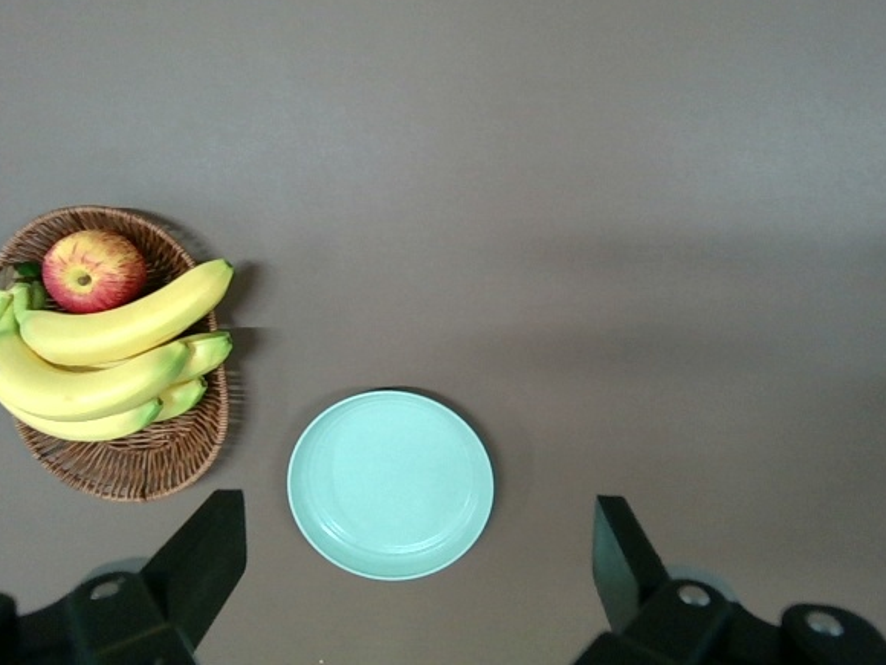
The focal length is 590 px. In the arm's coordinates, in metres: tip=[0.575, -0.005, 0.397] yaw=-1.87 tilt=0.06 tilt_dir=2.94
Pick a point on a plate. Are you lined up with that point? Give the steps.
Plate: at (393, 483)
Spot straight below the gripper: (445, 309)
Error right in the picture ≈ -0.056 m
Error up in the picture ≈ -0.175 m
Picture right, in the arm's axes = (cos(yaw), sin(yaw)) = (cos(-1.87), sin(-1.87)) = (-0.295, -0.956)
Picture up, in the arm's axes = (-sin(yaw), cos(yaw)) = (0.956, -0.295)
Move = error right × picture right + error up × picture up = -0.056 × (-0.295, -0.956) + (-0.175) × (0.956, -0.295) = (-0.151, 0.105) m
Goal = tip + move = (0.575, -0.005) + (-0.151, 0.105) = (0.424, 0.100) m
Length of the move = √((-0.151)² + 0.105²) = 0.184 m
Lined up (within 0.02 m)? 0.184 ≥ 0.02, so no
